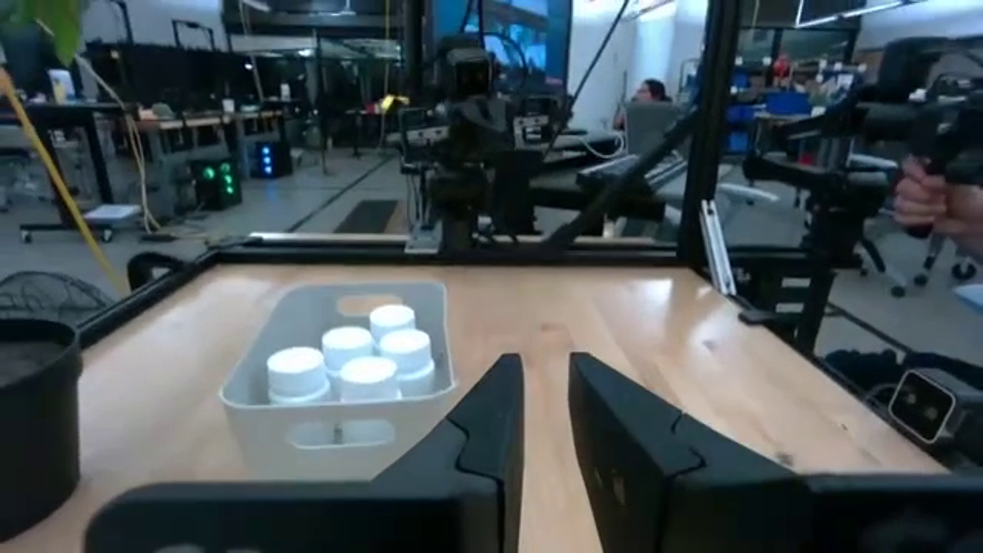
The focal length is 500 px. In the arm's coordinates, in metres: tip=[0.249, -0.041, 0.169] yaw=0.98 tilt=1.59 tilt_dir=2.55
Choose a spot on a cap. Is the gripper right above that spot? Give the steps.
Cap: pixel (404, 346)
Where the gripper would land: below the image
Gap right in the image ≈ -0.072 m
Gap up in the image ≈ 0.222 m
Image right, in the arm's axes = (cos(yaw), sin(yaw)) = (cos(0.98), sin(0.98)) = (0.557, 0.830)
Image up, in the arm's axes = (-sin(yaw), cos(yaw)) = (-0.830, 0.557)
Move = gap right × image right + gap up × image up = -0.072 × (0.557, 0.830) + 0.222 × (-0.830, 0.557) = (-0.224, 0.064) m
Goal = tip + move = (0.249, -0.041) + (-0.224, 0.064) = (0.025, 0.023) m
Length of the move = √((-0.224)² + 0.064²) = 0.233 m
Lined up (within 0.02 m)? 0.233 ≥ 0.02, so no
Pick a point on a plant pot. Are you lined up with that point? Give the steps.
Plant pot: pixel (39, 343)
Where the gripper would land: below the image
Gap right in the image ≈ -0.306 m
Gap up in the image ≈ 0.194 m
Image right, in the arm's axes = (cos(yaw), sin(yaw)) = (cos(0.98), sin(0.98)) = (0.557, 0.830)
Image up, in the arm's axes = (-sin(yaw), cos(yaw)) = (-0.830, 0.557)
Move = gap right × image right + gap up × image up = -0.306 × (0.557, 0.830) + 0.194 × (-0.830, 0.557) = (-0.331, -0.146) m
Goal = tip + move = (0.249, -0.041) + (-0.331, -0.146) = (-0.082, -0.187) m
Length of the move = √((-0.331)² + (-0.146)²) = 0.362 m
Lined up (within 0.02 m)? 0.362 ≥ 0.02, so no
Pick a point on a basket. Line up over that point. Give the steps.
Basket: pixel (284, 432)
Where the gripper would land: below the image
Gap right in the image ≈ -0.125 m
Gap up in the image ≈ 0.140 m
Image right, in the arm's axes = (cos(yaw), sin(yaw)) = (cos(0.98), sin(0.98)) = (0.557, 0.830)
Image up, in the arm's axes = (-sin(yaw), cos(yaw)) = (-0.830, 0.557)
Move = gap right × image right + gap up × image up = -0.125 × (0.557, 0.830) + 0.140 × (-0.830, 0.557) = (-0.186, -0.026) m
Goal = tip + move = (0.249, -0.041) + (-0.186, -0.026) = (0.063, -0.067) m
Length of the move = √((-0.186)² + (-0.026)²) = 0.188 m
Already lined up (within 0.02 m)? 0.188 ≥ 0.02, so no
